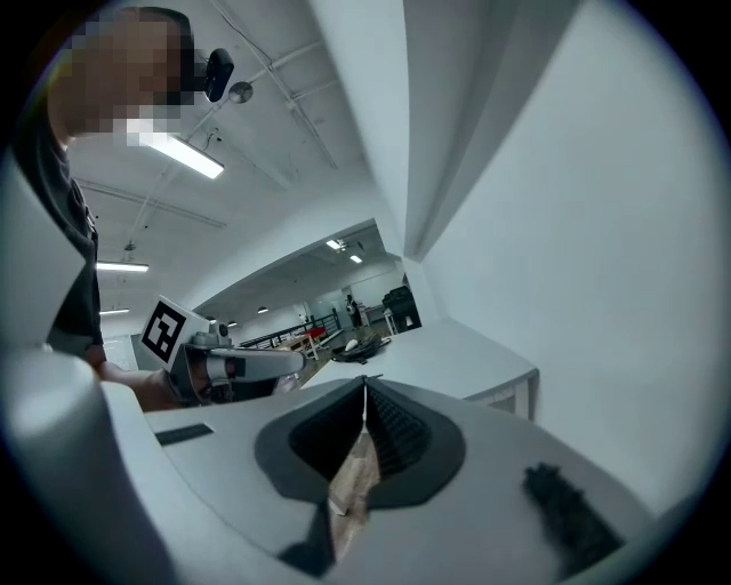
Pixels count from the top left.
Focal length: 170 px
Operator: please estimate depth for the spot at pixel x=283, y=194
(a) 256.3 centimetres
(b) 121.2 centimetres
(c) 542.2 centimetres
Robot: (a)
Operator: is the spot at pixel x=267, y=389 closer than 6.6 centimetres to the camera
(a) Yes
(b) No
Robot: (b)
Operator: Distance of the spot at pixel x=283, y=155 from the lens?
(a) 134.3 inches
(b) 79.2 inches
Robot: (b)
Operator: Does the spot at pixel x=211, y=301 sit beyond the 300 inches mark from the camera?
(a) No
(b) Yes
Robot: (a)
